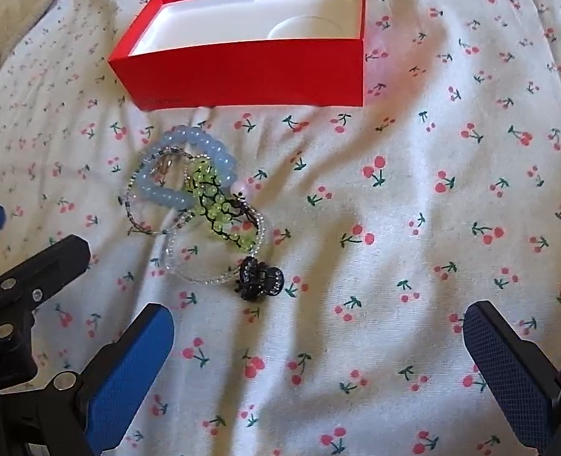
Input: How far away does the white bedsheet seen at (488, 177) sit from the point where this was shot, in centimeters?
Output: 18.0 cm
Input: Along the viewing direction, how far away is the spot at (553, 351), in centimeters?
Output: 13.3 cm
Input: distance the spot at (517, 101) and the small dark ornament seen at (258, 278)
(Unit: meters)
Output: 0.211 m
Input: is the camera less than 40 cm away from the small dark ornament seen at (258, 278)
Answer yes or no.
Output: yes
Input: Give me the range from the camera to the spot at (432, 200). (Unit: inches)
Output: 7.3 in
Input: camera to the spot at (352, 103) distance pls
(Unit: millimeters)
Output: 215 mm
